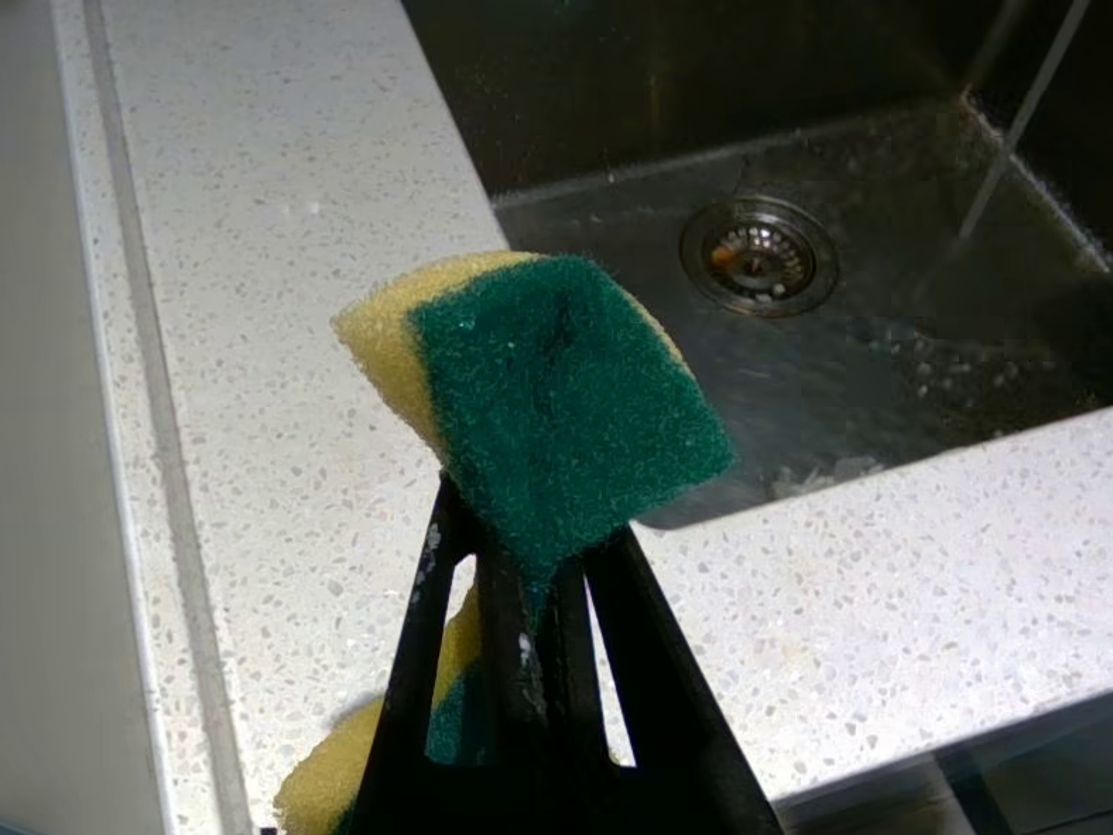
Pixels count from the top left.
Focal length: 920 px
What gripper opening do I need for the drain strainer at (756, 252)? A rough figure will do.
114 mm.
